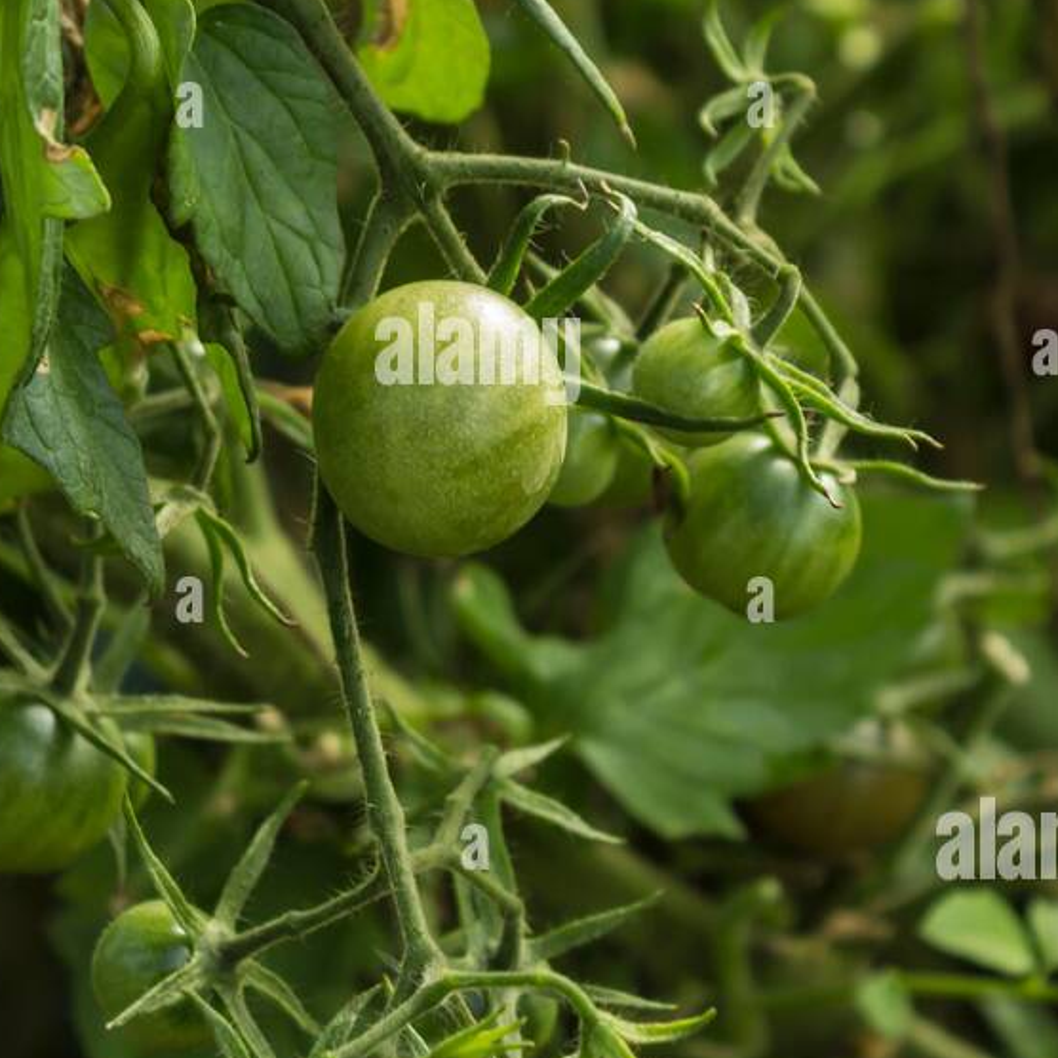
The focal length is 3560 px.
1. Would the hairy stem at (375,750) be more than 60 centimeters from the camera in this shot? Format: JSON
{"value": false}
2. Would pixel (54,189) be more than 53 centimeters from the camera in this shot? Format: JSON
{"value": false}
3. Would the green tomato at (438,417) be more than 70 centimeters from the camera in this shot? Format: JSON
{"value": false}
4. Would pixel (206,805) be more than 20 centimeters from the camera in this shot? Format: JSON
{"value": true}
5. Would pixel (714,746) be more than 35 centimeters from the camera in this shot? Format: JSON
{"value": true}
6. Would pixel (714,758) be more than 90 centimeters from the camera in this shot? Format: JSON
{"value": false}
